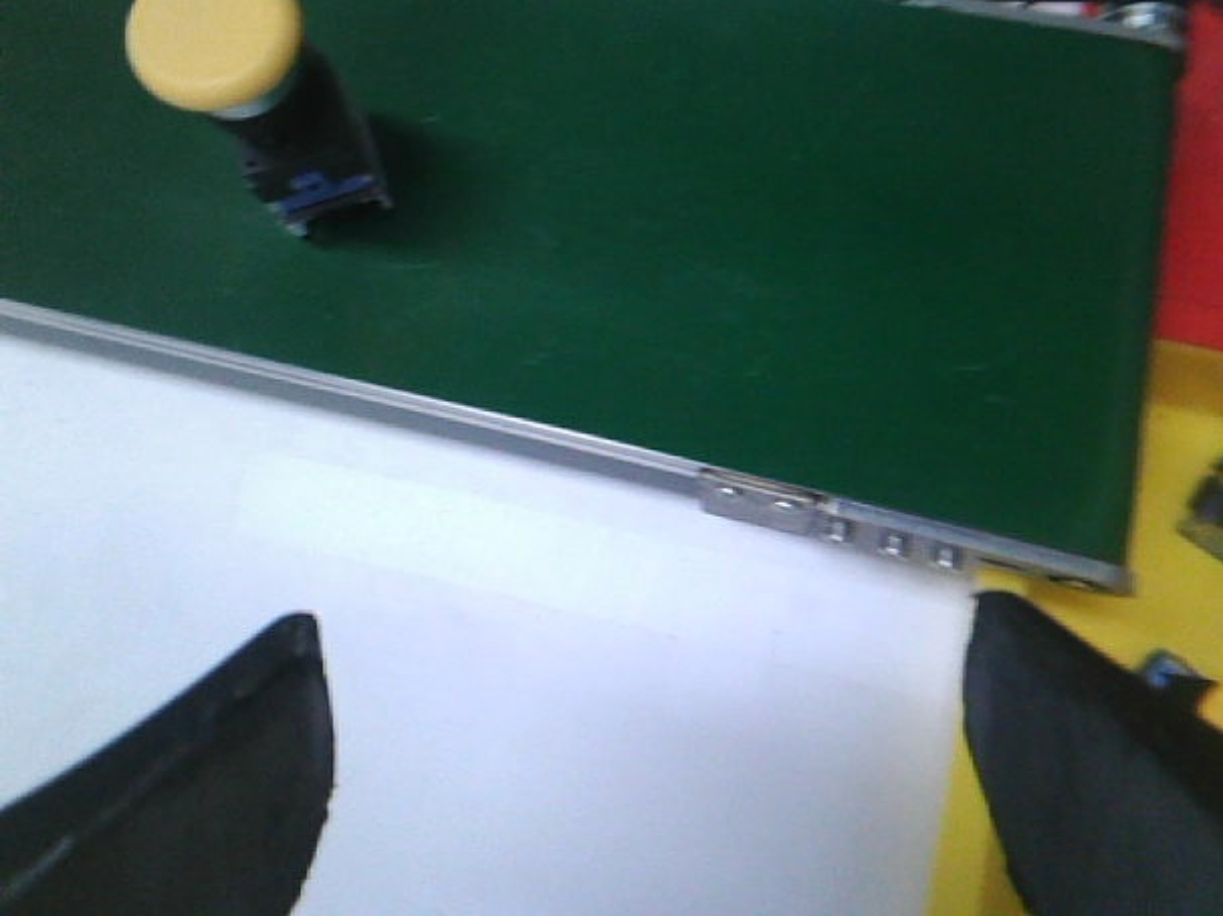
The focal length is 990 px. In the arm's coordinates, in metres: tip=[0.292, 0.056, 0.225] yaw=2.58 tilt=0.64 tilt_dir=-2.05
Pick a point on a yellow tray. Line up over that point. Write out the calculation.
Yellow tray: at (1161, 616)
Where the gripper would land: (700, 692)
Offset right in the picture ≈ 0.145 m
Offset up in the picture ≈ 0.021 m
Picture right, in the arm's axes = (cos(yaw), sin(yaw)) = (cos(2.58), sin(2.58)) = (-0.846, 0.533)
Picture up, in the arm's axes = (-sin(yaw), cos(yaw)) = (-0.533, -0.846)
Move = offset right × picture right + offset up × picture up = 0.145 × (-0.846, 0.533) + 0.021 × (-0.533, -0.846) = (-0.134, 0.060) m
Target = tip + move = (0.292, 0.056) + (-0.134, 0.060) = (0.158, 0.116) m
Distance to move = √((-0.134)² + 0.060²) = 0.147 m
Lined up before moving (within 0.02 m)? 0.147 ≥ 0.02, so no
